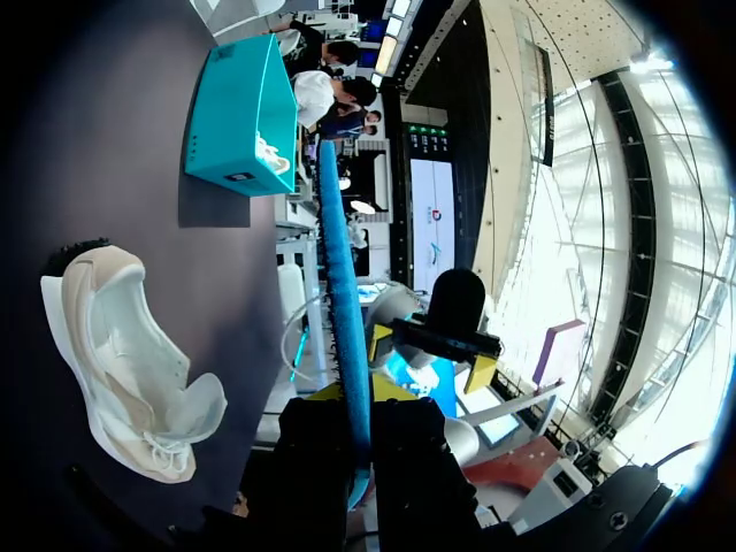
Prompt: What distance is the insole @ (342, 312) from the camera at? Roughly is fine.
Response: Somewhere near 6 cm.

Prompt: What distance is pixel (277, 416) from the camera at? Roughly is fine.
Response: Somewhere near 171 cm.

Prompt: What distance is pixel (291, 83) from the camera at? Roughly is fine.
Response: Somewhere near 108 cm.

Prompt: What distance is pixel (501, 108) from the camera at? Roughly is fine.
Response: Somewhere near 429 cm.

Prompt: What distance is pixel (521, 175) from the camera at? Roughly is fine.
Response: Somewhere near 477 cm.

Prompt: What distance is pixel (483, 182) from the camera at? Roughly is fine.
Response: Somewhere near 568 cm.

